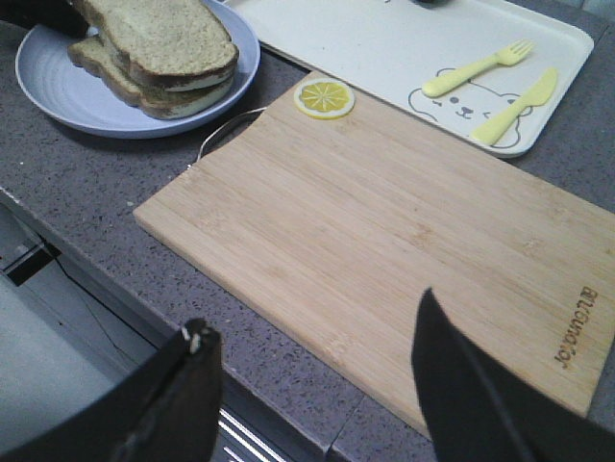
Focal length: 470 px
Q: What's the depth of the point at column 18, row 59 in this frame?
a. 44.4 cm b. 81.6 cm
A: a
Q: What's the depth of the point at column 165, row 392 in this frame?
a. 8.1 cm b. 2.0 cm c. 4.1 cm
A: a
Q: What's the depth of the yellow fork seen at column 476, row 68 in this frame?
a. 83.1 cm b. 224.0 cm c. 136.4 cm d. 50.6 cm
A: d
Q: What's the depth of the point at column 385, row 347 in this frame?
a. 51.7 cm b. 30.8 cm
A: b
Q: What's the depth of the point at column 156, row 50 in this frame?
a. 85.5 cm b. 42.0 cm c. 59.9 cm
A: b
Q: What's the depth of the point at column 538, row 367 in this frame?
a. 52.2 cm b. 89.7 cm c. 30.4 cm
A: c
